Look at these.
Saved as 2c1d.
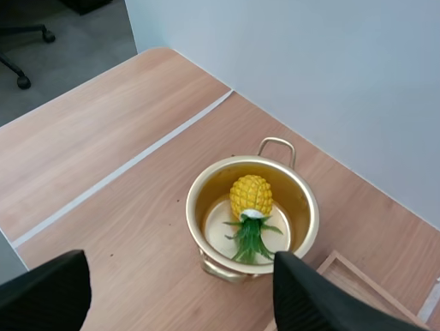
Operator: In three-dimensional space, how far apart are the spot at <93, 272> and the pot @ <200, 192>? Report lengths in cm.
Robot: 17.5 cm
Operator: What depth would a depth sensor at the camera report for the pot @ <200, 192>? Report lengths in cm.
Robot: 43.5 cm
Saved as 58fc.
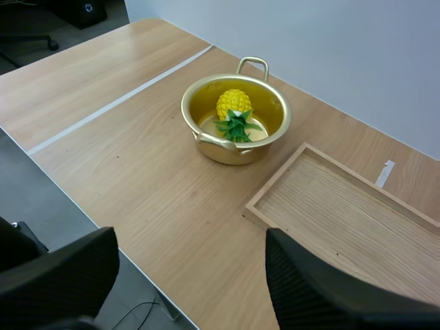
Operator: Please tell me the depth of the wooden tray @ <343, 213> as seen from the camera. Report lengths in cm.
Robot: 37.2 cm
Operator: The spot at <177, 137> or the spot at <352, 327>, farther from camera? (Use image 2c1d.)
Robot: the spot at <177, 137>
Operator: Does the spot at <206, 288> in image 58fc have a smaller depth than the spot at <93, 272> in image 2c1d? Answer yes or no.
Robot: yes
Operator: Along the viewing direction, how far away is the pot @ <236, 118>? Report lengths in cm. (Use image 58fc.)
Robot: 41.3 cm
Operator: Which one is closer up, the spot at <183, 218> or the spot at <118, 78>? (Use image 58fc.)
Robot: the spot at <183, 218>
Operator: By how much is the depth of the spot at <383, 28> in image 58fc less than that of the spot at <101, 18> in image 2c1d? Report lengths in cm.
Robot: 172.8 cm
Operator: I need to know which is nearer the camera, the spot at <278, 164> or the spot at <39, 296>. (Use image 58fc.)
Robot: the spot at <39, 296>
